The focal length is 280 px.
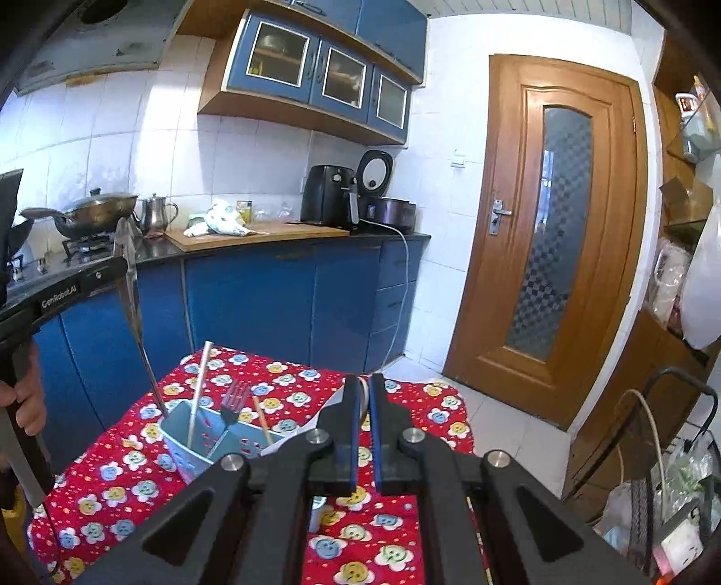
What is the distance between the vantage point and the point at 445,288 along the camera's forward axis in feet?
4.895

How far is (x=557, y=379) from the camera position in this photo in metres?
1.138

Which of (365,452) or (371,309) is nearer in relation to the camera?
(365,452)

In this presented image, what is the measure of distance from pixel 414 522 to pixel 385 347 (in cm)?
129.5

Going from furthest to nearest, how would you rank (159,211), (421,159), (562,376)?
(421,159)
(562,376)
(159,211)

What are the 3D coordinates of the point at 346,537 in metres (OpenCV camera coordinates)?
(-0.017, 0.271, 0.251)

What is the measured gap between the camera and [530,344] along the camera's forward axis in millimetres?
1222

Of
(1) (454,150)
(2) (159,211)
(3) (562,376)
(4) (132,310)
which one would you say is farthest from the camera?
(1) (454,150)

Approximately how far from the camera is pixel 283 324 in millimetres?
948

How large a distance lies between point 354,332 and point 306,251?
1.668 feet

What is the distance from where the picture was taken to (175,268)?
595 mm

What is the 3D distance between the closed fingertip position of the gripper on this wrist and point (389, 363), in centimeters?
159.5

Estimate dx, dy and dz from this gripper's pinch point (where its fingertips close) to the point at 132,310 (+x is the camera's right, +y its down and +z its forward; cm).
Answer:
(-20.9, -3.8, 5.9)

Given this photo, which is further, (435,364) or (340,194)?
(435,364)

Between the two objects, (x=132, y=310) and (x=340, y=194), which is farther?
(x=340, y=194)

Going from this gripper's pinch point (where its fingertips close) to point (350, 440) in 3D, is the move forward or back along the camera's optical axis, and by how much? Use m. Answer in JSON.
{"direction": "back", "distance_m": 0.051}

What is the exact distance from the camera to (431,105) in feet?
4.018

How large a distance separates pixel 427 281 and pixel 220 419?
143.2 cm

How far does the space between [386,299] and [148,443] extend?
122.8cm

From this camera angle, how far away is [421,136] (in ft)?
4.379

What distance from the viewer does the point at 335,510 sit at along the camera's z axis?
0.949ft

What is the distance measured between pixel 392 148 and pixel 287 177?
67.7cm

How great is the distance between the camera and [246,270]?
2.514 ft

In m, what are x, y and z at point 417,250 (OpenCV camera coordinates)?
(0.310, -0.341, 1.477)

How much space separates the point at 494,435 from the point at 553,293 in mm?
749

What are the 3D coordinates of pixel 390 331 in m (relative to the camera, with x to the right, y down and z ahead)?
(0.161, 0.105, 1.541)

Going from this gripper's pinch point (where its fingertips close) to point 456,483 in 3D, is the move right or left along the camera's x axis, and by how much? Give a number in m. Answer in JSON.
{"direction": "right", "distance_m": 0.022}
